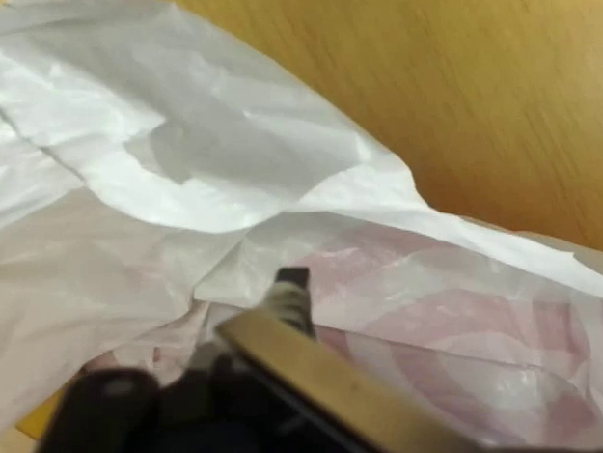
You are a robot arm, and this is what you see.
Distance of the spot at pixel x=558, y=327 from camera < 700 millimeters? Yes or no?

Yes

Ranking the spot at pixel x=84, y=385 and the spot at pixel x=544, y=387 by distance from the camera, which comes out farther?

The spot at pixel x=544, y=387

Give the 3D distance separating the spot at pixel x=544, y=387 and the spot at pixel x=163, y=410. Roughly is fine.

256 millimeters

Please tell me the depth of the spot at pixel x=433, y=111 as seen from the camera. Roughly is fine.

317 millimeters

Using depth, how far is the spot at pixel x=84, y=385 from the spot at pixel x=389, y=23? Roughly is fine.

240 millimeters

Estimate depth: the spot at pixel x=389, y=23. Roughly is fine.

307 millimeters

